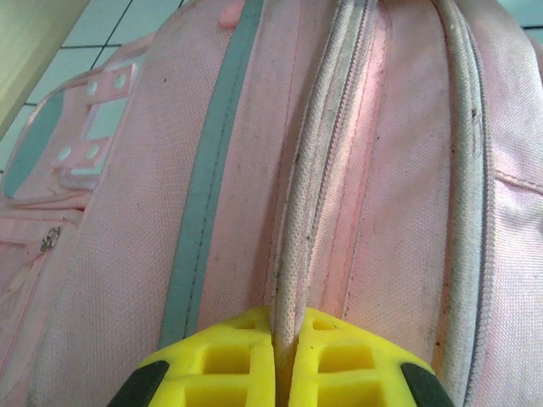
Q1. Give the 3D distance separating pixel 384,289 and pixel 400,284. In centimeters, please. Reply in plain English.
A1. The vector from pixel 384,289 to pixel 400,284 has a length of 0.5 cm.

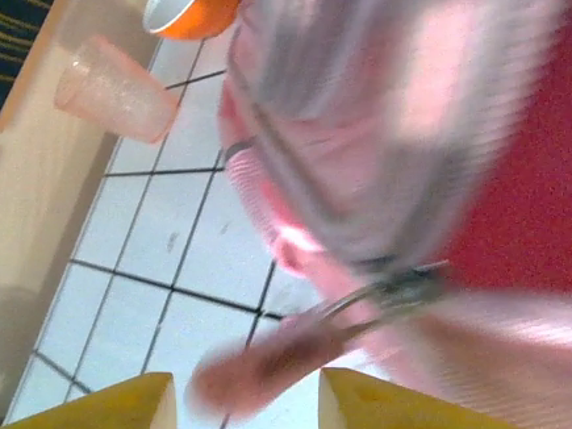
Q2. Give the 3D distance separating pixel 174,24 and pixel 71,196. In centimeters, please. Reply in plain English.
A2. The vector from pixel 174,24 to pixel 71,196 has a length of 27.7 cm.

